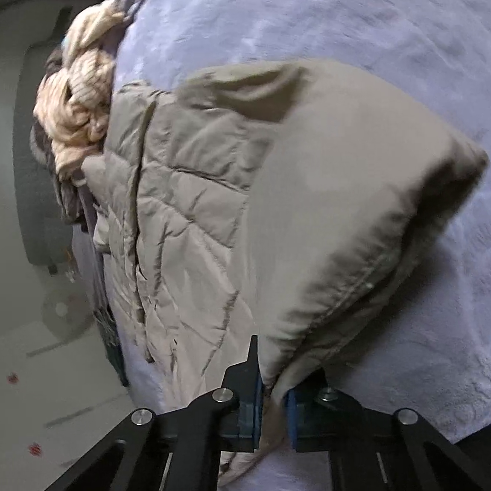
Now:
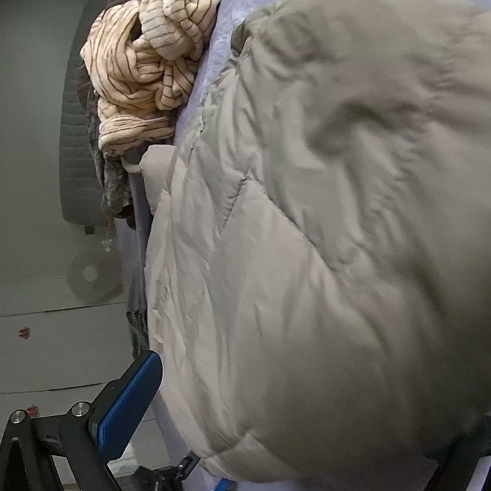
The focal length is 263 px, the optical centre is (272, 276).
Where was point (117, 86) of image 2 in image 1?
[63, 130]
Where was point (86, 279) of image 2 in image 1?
[58, 315]
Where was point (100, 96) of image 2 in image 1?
[53, 139]
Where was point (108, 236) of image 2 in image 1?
[70, 269]
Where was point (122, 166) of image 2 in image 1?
[72, 183]
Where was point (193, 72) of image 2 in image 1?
[107, 112]
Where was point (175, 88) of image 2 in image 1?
[98, 125]
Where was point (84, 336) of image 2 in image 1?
[67, 368]
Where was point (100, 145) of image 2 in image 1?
[57, 171]
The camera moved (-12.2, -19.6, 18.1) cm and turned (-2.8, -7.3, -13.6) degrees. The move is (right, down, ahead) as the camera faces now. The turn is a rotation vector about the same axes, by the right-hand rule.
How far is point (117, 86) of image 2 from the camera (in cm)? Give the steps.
In image 1: (63, 130)
Lens distortion: too large to triangulate
Estimated depth: about 29.7 cm
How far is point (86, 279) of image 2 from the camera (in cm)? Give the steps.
In image 1: (58, 315)
Lens distortion: too large to triangulate
Estimated depth: about 177.2 cm
